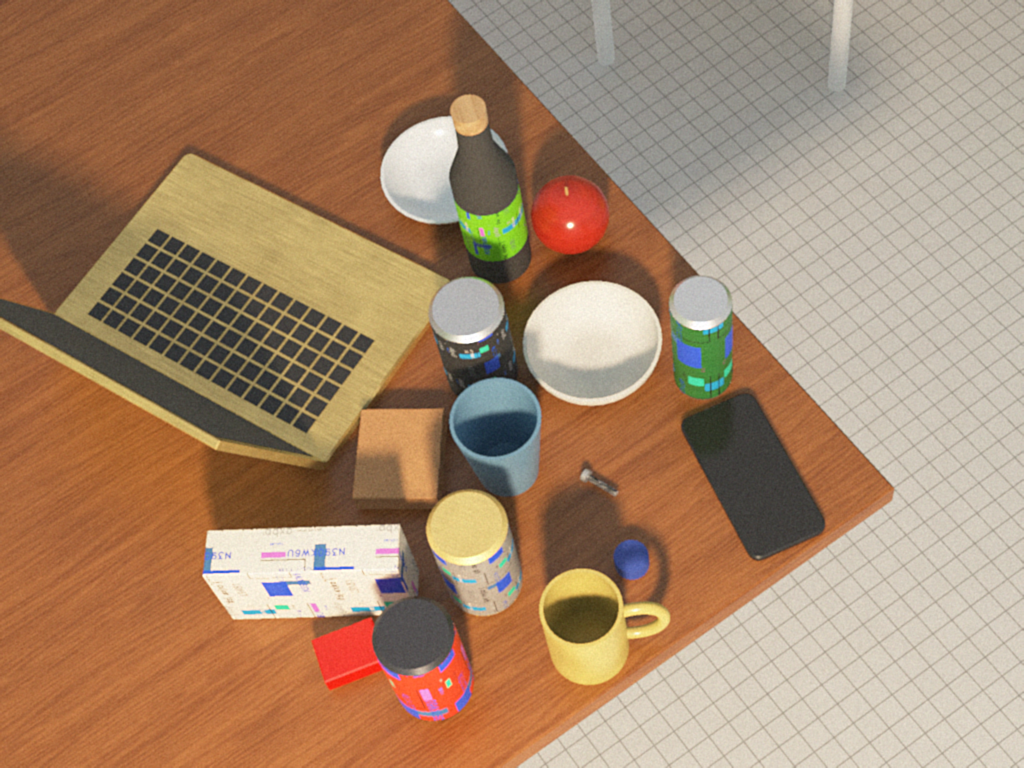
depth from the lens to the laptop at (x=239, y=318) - 1.64 metres
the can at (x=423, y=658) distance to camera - 1.34 metres
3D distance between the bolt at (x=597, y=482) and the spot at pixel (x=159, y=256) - 0.50 metres
